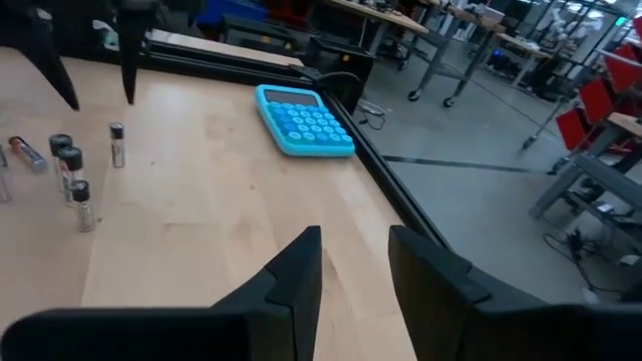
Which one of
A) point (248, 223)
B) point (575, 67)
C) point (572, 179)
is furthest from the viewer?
point (575, 67)

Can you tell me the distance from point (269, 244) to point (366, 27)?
3178 mm

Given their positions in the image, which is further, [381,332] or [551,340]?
[381,332]

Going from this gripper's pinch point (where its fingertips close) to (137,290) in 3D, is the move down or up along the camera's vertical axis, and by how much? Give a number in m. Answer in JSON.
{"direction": "down", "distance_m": 0.056}

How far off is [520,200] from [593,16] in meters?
4.20

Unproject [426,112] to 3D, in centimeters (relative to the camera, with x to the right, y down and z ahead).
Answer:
(108.9, -71.9, 337.8)

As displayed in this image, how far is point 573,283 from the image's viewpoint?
1836 mm

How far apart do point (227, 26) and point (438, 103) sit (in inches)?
104.79

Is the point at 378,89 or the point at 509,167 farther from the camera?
the point at 378,89

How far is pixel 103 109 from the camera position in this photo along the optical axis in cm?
36.4

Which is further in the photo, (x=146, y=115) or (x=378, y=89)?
(x=378, y=89)

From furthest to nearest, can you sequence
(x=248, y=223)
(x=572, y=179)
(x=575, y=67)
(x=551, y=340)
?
(x=575, y=67) > (x=572, y=179) > (x=248, y=223) > (x=551, y=340)

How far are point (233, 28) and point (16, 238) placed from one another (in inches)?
79.13

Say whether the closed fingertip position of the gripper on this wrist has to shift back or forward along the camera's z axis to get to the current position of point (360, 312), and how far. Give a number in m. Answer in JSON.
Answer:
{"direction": "forward", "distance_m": 0.156}

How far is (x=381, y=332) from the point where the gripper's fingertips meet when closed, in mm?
182

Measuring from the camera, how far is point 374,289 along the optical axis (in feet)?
0.95

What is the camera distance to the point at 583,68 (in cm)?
485.6

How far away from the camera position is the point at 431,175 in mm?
2325

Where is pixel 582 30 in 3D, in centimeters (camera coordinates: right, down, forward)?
(389.3, -226.6, 482.1)

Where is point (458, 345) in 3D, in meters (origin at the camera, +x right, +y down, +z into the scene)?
(0.026, 0.031, 0.061)

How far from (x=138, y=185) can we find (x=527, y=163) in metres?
3.58

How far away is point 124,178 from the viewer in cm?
29.6

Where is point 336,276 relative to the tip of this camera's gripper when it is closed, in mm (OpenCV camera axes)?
(2, 64, 177)

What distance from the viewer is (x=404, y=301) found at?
8.8 centimetres

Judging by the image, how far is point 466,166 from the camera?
2.63m

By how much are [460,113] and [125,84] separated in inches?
156.52

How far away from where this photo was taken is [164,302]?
0.22 metres
